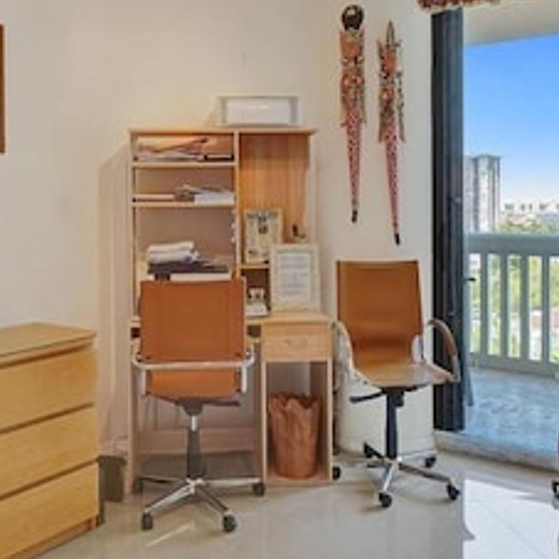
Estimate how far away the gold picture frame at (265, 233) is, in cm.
364.8
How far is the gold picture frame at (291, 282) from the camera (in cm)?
357.0
